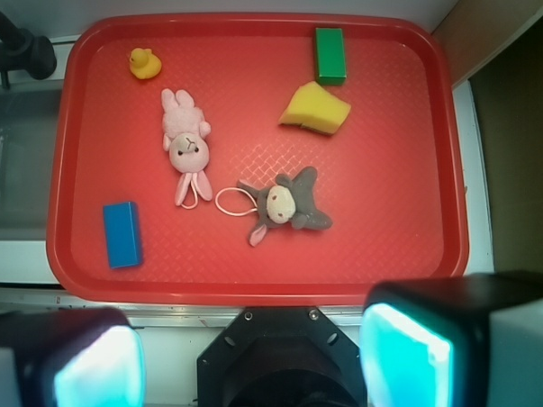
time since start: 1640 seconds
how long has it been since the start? 1640 seconds
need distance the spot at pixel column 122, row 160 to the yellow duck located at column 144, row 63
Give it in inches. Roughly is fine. Close to 4 inches.
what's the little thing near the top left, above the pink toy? it's a small yellow toy duck.
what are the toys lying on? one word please tray
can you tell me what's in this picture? a red tray holds a small yellow duck, a pink plush bunny, a grey plush toy, a blue block, a green block and a yellow wedge-shaped piece, with parts of a gripper at the bottom.
